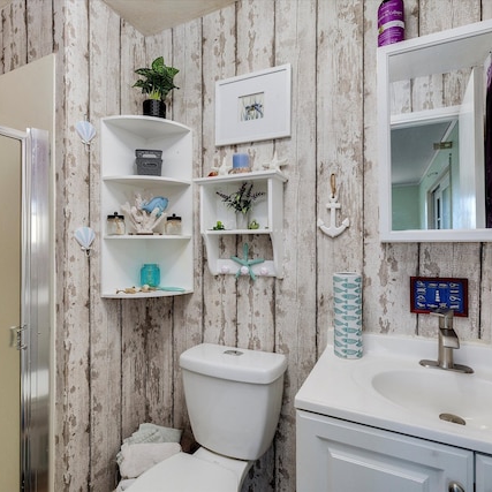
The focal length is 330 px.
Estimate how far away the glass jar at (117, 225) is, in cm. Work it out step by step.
Endpoints: (115, 212), (115, 235)
Actual span ≈ 10.2 cm
Apparent span = 235 − 212 = 23 px
Depth = focal length × actual span ÷ apparent span = 330 × 10.2 ÷ 23 = 146.3 cm
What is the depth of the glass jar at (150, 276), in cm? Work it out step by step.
Endpoints: (150, 263), (150, 287)
Actual span ≈ 11.7 cm
Apparent span = 287 − 263 = 24 px
Depth = focal length × actual span ÷ apparent span = 330 × 11.7 ÷ 24 = 160.9 cm
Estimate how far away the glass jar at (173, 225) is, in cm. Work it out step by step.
Endpoints: (173, 213), (173, 235)
Actual span ≈ 10.1 cm
Apparent span = 235 − 213 = 22 px
Depth = focal length × actual span ÷ apparent span = 330 × 10.1 ÷ 22 = 151.5 cm
